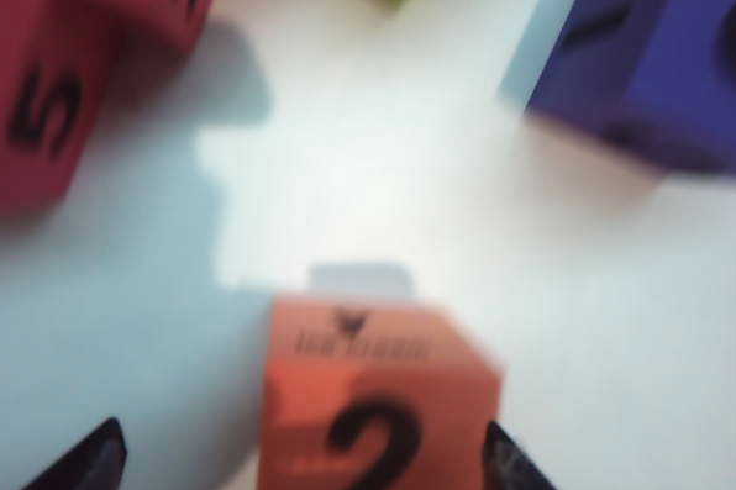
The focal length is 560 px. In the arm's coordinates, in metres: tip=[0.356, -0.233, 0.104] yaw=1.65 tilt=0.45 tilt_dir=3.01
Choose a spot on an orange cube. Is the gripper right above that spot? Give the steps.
Orange cube: at (379, 398)
Spot straight below the gripper: (301, 399)
Gap right in the image ≈ 0.016 m
Gap up in the image ≈ 0.001 m
Image right, in the arm's axes = (cos(yaw), sin(yaw)) = (cos(1.65), sin(1.65)) = (-0.079, 0.997)
Image up, in the arm's axes = (-sin(yaw), cos(yaw)) = (-0.997, -0.079)
Move = gap right × image right + gap up × image up = 0.016 × (-0.079, 0.997) + 0.001 × (-0.997, -0.079) = (-0.002, 0.016) m
Target = tip + move = (0.356, -0.233) + (-0.002, 0.016) = (0.354, -0.217) m
Length of the move = √((-0.002)² + 0.016²) = 0.016 m
Lined up (within 0.02 m)? 0.016 < 0.02, so yes
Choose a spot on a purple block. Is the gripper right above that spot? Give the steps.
Purple block: at (644, 70)
Spot straight below the gripper: (301, 399)
Gap right in the image ≈ 0.068 m
Gap up in the image ≈ 0.068 m
Image right, in the arm's axes = (cos(yaw), sin(yaw)) = (cos(1.65), sin(1.65)) = (-0.079, 0.997)
Image up, in the arm's axes = (-sin(yaw), cos(yaw)) = (-0.997, -0.079)
Move = gap right × image right + gap up × image up = 0.068 × (-0.079, 0.997) + 0.068 × (-0.997, -0.079) = (-0.073, 0.062) m
Target = tip + move = (0.356, -0.233) + (-0.073, 0.062) = (0.283, -0.171) m
Length of the move = √((-0.073)² + 0.062²) = 0.096 m
Lined up (within 0.02 m)? 0.096 ≥ 0.02, so no
